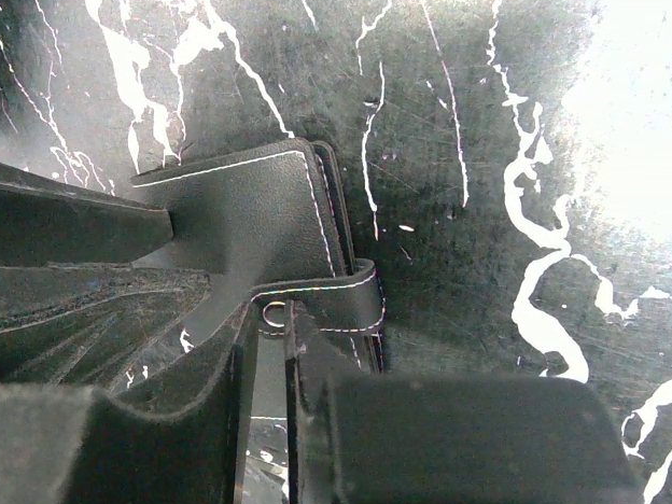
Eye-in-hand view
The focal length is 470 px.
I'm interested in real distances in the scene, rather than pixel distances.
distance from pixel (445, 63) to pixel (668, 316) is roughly 0.094 m
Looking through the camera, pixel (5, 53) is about 0.172 m away.
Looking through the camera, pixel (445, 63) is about 0.128 m away.
